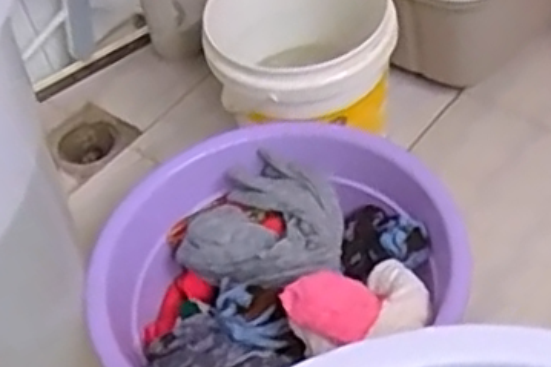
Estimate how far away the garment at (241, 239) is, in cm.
87.5
